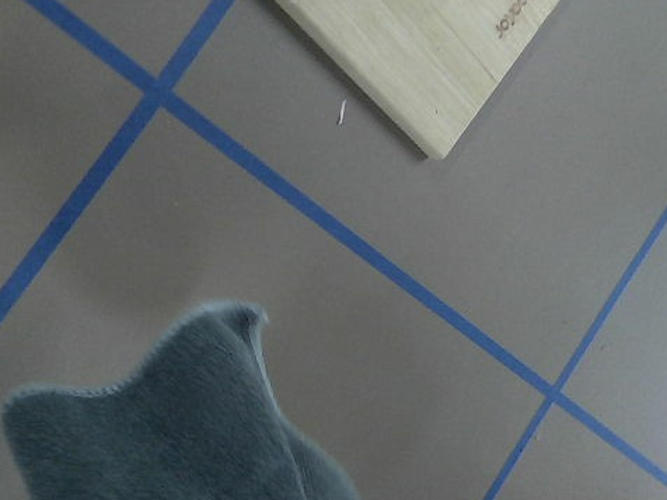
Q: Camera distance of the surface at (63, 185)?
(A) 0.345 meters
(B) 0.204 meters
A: (A) 0.345 meters
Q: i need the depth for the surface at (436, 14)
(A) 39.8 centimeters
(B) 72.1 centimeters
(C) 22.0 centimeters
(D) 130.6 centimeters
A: (A) 39.8 centimeters
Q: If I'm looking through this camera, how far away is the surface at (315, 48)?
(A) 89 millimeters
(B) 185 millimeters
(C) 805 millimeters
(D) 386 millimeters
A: (D) 386 millimeters
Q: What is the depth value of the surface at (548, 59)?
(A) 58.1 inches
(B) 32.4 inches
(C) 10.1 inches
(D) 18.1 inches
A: (D) 18.1 inches
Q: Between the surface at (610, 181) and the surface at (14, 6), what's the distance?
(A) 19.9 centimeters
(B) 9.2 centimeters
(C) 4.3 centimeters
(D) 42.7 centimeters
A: (D) 42.7 centimeters
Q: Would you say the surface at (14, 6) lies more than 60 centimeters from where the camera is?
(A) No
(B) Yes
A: (A) No
